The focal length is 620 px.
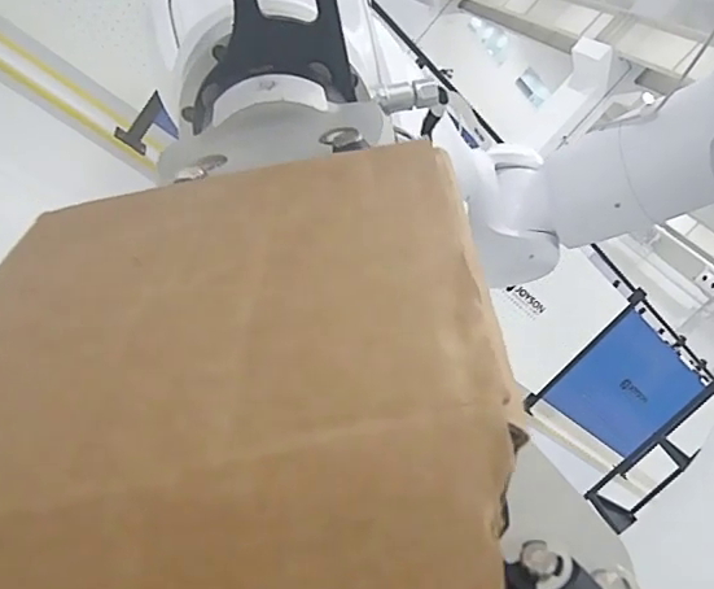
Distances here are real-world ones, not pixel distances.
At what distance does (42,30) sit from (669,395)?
3993 mm

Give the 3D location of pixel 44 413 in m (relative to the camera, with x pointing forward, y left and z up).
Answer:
(0.072, 0.034, -0.013)

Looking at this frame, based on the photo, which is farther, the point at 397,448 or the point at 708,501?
the point at 708,501

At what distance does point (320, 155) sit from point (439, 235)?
11.0cm

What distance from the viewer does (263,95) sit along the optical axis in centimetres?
22.0

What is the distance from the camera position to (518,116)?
5.885m

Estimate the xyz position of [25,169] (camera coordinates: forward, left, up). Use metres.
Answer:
(2.194, 1.039, 0.385)

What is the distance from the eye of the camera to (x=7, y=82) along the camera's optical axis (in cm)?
263.8

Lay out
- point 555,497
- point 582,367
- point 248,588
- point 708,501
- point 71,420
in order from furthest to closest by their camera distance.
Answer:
point 582,367 → point 708,501 → point 555,497 → point 71,420 → point 248,588

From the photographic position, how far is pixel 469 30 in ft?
19.201

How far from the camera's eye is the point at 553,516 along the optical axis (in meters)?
0.088

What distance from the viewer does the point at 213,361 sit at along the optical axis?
0.240 feet

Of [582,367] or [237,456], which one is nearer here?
[237,456]

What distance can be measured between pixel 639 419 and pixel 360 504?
15.157 feet

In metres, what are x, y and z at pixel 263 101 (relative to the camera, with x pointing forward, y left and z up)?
(0.217, 0.029, 0.061)

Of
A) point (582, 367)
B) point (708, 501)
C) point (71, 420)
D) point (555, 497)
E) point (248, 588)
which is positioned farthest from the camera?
point (582, 367)

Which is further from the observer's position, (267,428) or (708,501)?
(708,501)

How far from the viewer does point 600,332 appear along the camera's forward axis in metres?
3.909

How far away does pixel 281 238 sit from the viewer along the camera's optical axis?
0.318 feet

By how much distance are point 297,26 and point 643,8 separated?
688.6cm

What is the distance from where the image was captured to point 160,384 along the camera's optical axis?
0.235ft

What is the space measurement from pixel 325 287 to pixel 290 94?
0.151 meters
